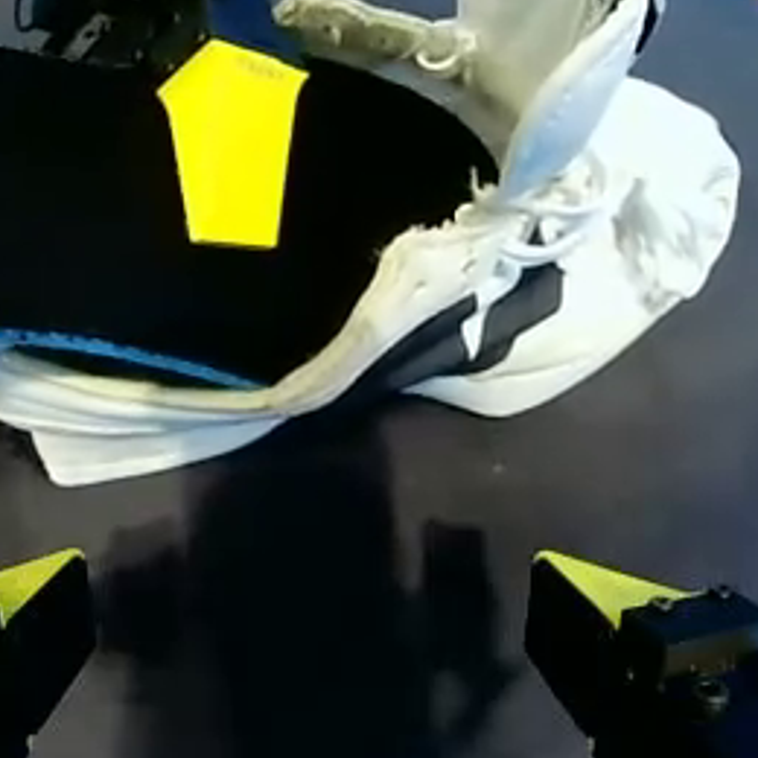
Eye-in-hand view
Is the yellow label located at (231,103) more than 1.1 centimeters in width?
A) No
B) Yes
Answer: B)
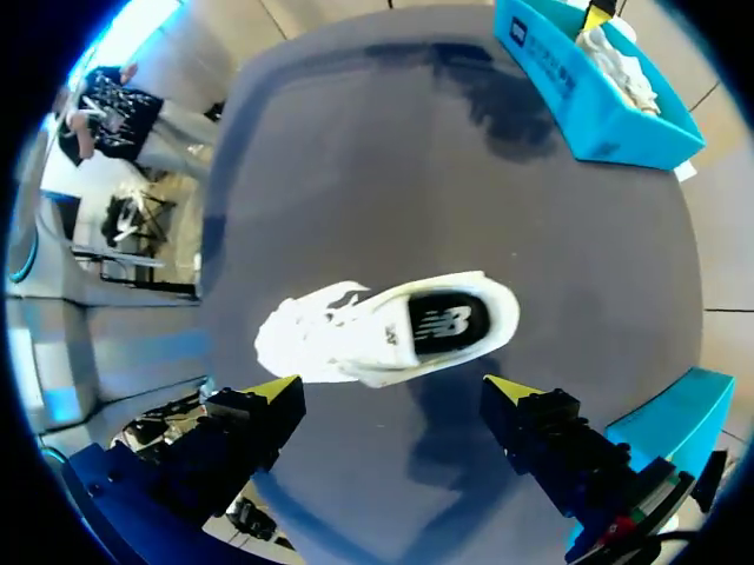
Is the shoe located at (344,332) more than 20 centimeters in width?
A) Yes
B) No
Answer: B)
